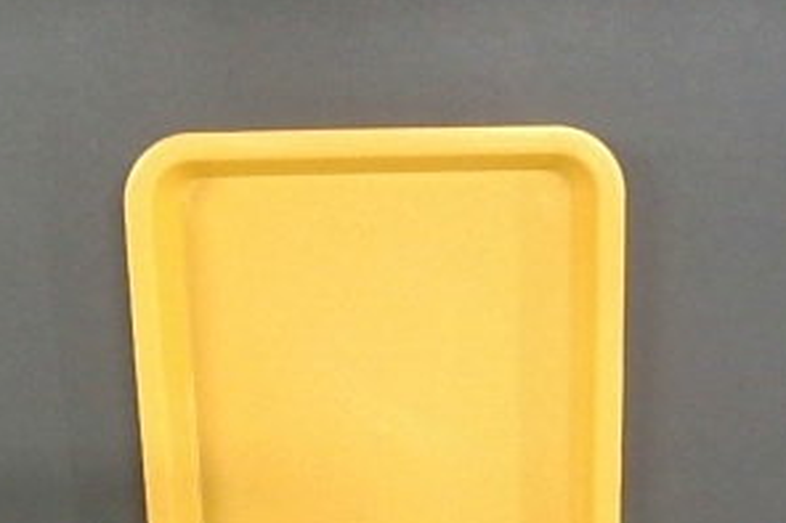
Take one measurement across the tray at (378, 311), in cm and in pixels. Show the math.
Real size ≈ 26.4 cm
Edges: (142, 424), (620, 417)
Size in the image = √((620 - 142)² + (424 - 417)²) = 478 px
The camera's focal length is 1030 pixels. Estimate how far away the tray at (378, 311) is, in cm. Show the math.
Distance from the camera = focal length × real size / size in the image = 1030 × 26.4 / 478 = 56.9 cm
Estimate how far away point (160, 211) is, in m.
0.552
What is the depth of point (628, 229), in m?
0.576
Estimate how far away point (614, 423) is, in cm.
56.8
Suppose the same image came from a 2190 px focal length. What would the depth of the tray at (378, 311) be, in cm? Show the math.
Distance from the camera = focal length × real size / size in the image = 2190 × 26.4 / 478 = 121.0 cm
